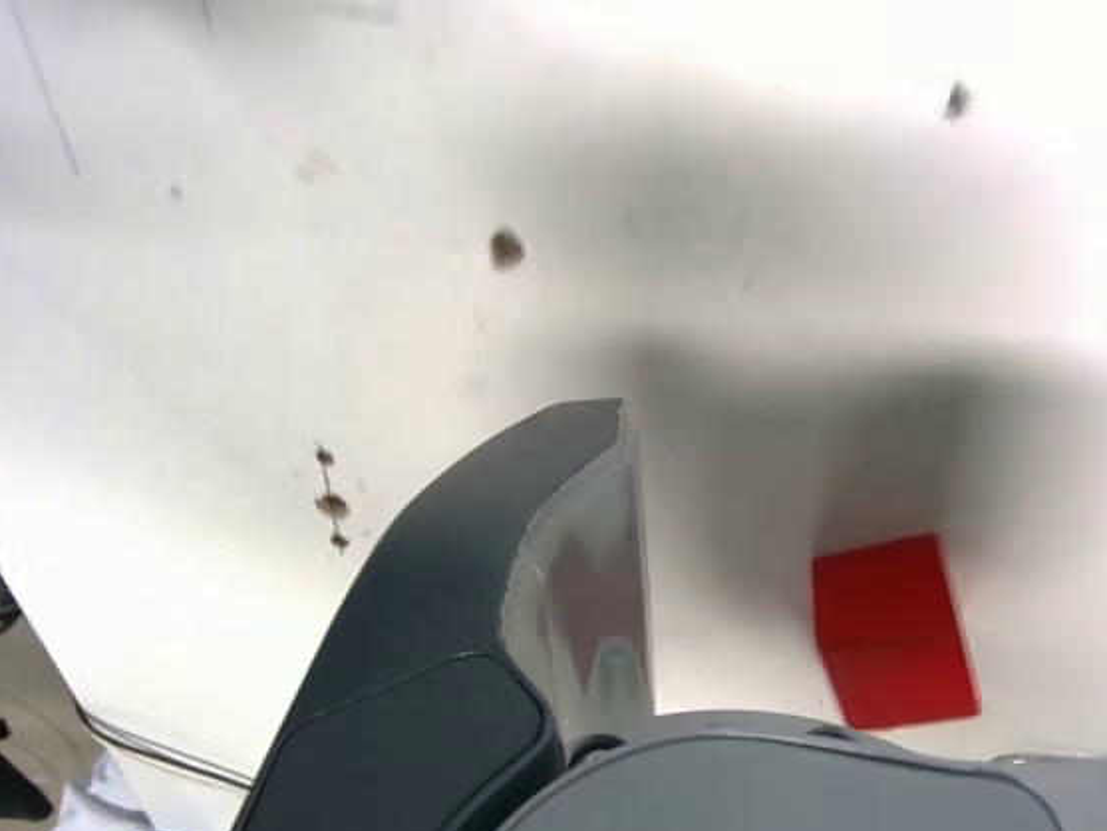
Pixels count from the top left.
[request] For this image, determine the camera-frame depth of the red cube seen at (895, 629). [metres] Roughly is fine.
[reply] 0.21 metres
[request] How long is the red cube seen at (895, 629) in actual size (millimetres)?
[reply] 54 millimetres
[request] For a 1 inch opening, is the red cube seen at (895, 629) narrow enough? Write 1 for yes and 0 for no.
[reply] 0
